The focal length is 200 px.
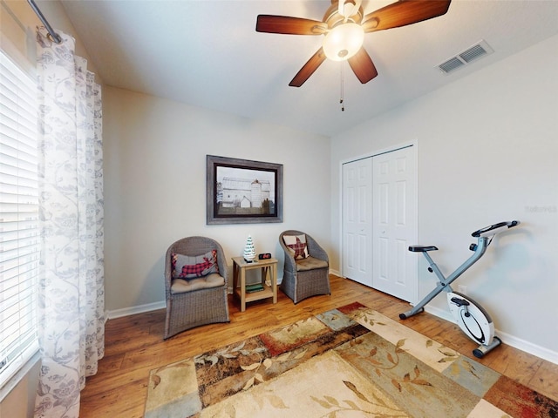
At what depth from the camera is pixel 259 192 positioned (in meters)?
3.09

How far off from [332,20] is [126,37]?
1669 mm

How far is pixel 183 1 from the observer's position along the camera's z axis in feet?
4.39

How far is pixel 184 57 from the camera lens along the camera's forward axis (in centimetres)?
182

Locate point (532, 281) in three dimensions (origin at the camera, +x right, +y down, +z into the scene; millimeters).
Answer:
(2223, 639, 1718)

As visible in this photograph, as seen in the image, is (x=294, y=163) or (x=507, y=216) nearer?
(x=507, y=216)

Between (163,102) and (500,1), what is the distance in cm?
322

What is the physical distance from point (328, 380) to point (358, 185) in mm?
2695

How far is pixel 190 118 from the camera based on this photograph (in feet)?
8.71

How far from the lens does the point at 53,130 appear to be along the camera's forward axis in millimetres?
1123

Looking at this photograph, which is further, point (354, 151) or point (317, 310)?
point (354, 151)

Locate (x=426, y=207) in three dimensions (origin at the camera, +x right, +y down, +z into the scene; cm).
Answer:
(184, -2, 243)

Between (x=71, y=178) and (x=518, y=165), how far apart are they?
351 cm

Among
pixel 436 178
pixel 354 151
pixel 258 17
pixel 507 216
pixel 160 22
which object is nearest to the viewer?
pixel 258 17

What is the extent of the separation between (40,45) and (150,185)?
152 centimetres

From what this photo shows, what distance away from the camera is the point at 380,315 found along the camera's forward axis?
7.57ft

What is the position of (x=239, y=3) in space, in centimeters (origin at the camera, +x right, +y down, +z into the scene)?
(-28, -143, 136)

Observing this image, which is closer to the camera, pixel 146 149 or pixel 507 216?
pixel 507 216

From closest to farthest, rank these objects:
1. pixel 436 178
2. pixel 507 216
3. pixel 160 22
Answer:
pixel 160 22, pixel 507 216, pixel 436 178

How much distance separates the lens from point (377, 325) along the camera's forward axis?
83.0 inches

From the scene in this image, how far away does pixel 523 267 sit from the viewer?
5.77 feet

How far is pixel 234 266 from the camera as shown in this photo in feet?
9.00

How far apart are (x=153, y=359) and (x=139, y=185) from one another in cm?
185
